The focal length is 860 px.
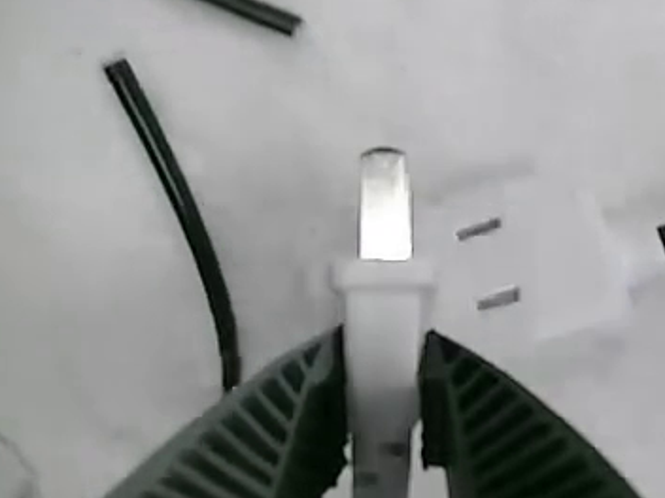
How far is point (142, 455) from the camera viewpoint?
0.543ft

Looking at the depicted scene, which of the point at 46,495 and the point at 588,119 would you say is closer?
the point at 588,119

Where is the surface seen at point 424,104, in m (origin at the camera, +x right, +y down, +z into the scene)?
(0.014, -0.022, 0.126)

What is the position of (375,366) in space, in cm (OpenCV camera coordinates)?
(0.6, 1.6, 12.0)

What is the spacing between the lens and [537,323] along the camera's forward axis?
0.462 ft

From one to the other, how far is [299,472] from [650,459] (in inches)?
3.29

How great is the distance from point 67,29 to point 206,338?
5.6 cm

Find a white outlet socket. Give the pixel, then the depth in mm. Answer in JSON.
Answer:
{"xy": [537, 266], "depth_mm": 137}

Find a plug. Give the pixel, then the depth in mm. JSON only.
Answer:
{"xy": [382, 291], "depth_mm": 115}

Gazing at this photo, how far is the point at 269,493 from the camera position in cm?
9.8

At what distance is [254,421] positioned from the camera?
108 mm

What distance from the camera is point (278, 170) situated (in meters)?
0.134

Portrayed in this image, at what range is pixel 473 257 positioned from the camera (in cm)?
13.8

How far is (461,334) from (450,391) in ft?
0.097

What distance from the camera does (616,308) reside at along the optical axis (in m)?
0.138

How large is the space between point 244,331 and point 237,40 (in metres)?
0.051

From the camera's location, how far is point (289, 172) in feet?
0.438
